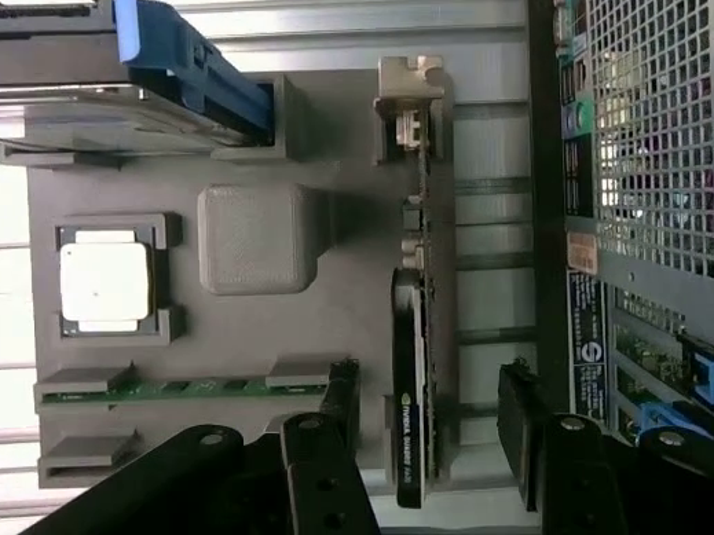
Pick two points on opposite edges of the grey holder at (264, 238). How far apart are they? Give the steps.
Real size: about 2.8 cm
Edge pixels: (263, 184), (263, 293)
Apparent size = 293 - 184 = 109 px
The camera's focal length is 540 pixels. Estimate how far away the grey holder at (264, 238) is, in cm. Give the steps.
Distance = focal length * real size / apparent size = 540 * 2.8 / 109 = 13.9 cm
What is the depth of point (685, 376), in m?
0.16
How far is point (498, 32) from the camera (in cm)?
28.3
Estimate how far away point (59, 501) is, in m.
0.29
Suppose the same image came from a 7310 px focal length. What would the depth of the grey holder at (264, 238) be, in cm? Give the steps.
Distance = focal length * real size / apparent size = 7310 * 2.8 / 109 = 187.8 cm
